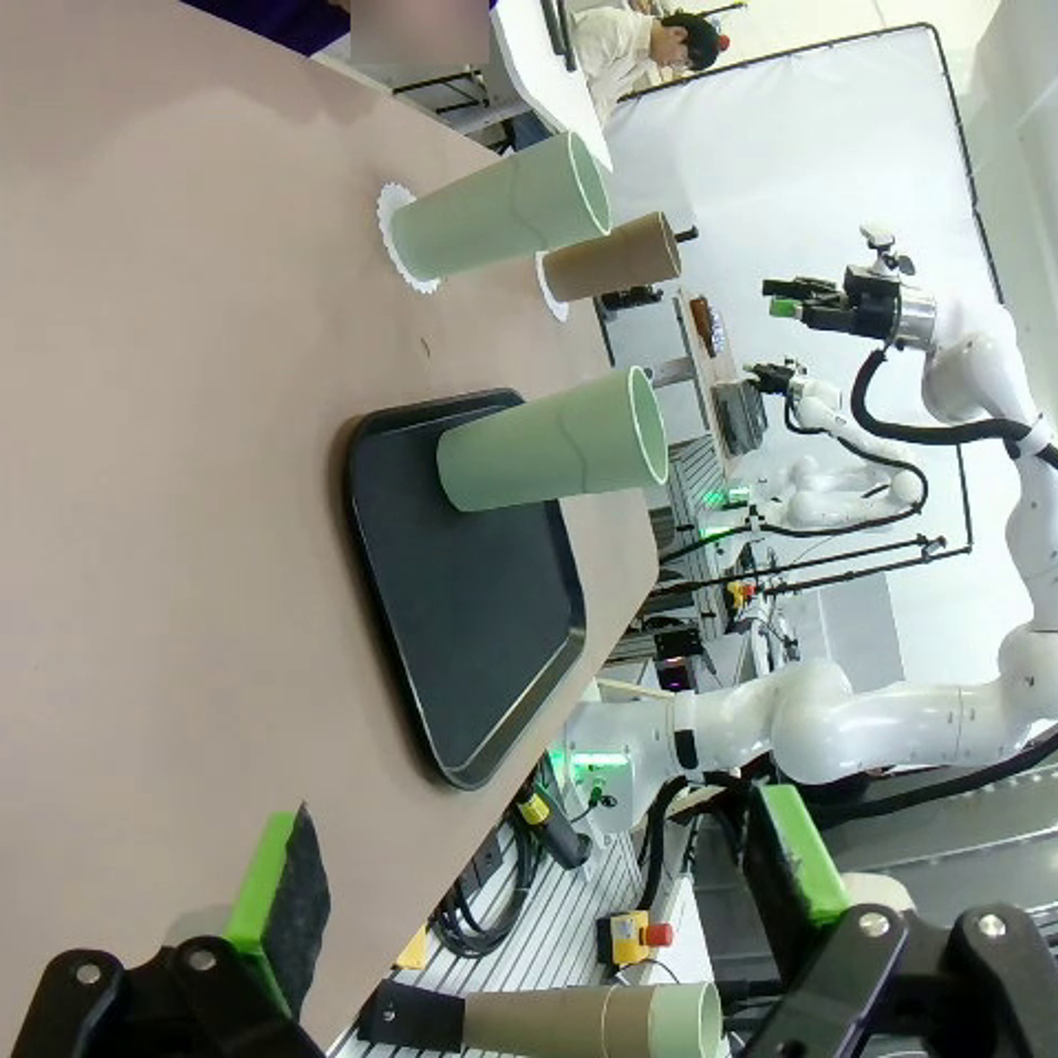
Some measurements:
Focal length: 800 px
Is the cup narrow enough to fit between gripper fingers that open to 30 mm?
No
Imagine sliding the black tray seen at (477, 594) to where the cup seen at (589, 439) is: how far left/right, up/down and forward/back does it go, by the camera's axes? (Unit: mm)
Right by 83 mm, then up by 109 mm, then back by 76 mm
